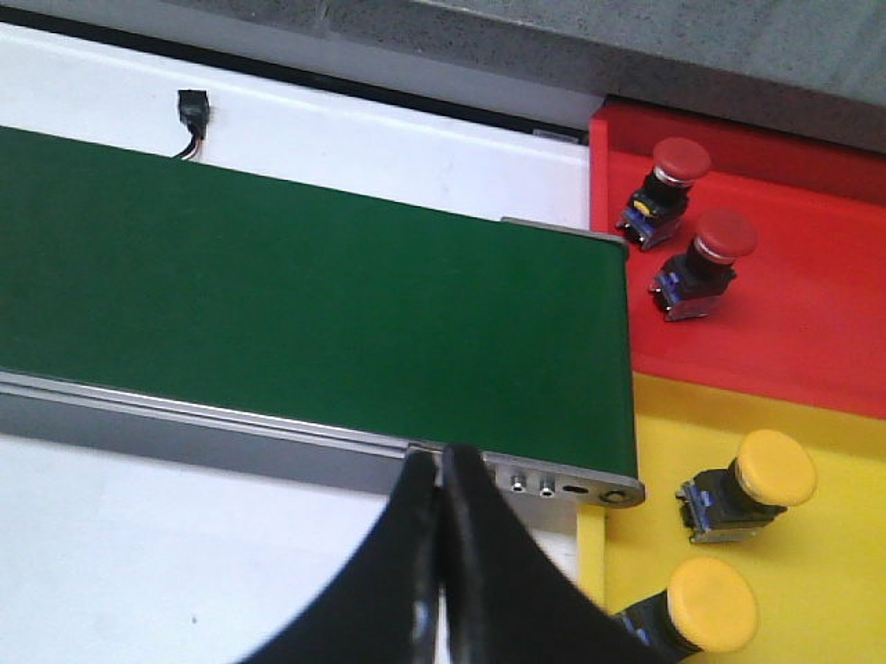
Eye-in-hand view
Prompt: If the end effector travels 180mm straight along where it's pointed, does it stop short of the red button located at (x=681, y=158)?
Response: yes

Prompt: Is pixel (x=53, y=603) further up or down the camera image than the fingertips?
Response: In the camera image, pixel (x=53, y=603) appears further down.

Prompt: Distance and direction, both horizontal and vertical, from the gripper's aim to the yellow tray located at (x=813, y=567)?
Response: Approximately 199mm right and 188mm down.

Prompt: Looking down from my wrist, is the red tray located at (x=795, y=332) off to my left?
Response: no

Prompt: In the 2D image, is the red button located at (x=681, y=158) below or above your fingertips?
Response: In the 2D image, the red button located at (x=681, y=158) is above the fingertips.

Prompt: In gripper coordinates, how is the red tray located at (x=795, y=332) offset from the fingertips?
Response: The gripper should go 238mm right, 104mm down and 339mm forward.

